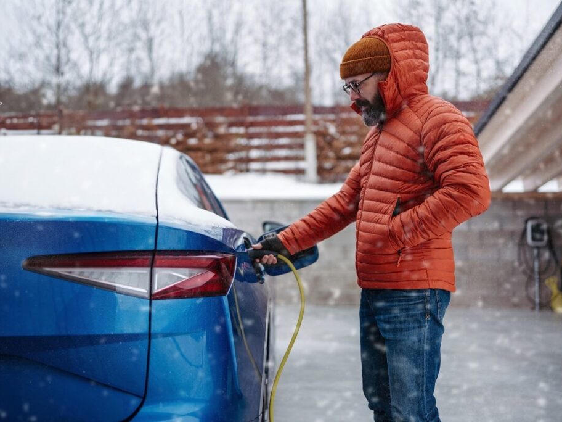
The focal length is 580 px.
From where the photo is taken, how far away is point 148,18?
1828 centimetres

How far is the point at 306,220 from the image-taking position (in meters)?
2.26

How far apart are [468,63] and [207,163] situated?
22.9ft

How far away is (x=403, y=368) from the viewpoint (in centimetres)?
187

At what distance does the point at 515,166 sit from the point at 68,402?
646 cm

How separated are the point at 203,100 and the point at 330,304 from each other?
14.0 meters

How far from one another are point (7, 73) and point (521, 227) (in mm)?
13275

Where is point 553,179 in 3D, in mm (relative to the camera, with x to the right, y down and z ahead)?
(3619, -414, 7569)

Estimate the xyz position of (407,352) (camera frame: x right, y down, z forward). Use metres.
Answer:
(0.41, 0.46, 1.86)

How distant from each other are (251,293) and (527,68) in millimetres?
3890

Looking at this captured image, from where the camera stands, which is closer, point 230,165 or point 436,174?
point 436,174

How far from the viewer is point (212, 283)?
147 cm

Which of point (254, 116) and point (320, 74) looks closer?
point (254, 116)

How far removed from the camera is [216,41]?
20074 millimetres

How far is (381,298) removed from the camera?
1950 mm

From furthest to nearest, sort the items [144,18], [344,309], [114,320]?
[144,18] > [344,309] > [114,320]

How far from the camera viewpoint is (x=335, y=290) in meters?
8.00

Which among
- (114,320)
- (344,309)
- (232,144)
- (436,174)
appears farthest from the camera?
(232,144)

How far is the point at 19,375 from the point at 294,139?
1223cm

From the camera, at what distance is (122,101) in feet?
63.2

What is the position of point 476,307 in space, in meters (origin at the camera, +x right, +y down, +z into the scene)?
(2.63, 1.30, 7.69)

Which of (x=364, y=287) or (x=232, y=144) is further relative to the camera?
(x=232, y=144)

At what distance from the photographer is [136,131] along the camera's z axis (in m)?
14.0
